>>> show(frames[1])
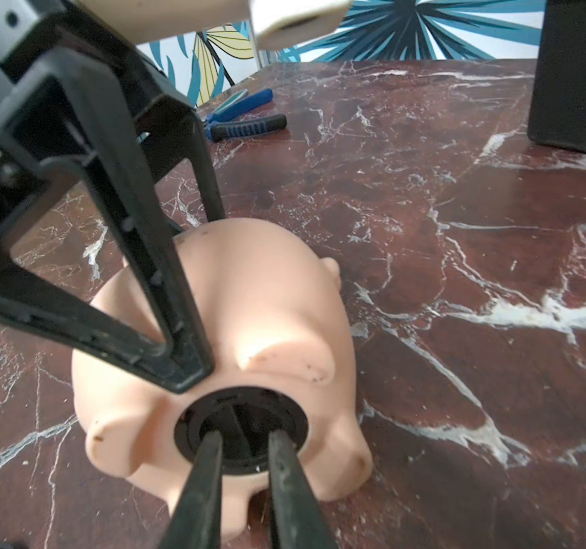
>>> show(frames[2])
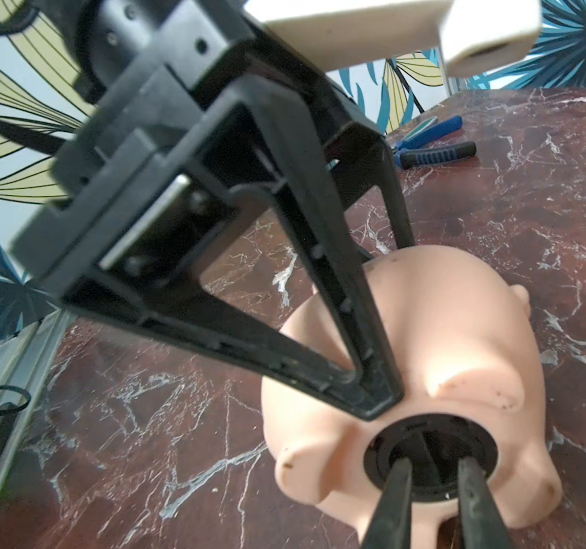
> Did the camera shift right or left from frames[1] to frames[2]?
left
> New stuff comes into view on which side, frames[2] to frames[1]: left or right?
right
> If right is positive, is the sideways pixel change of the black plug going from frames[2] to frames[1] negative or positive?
negative
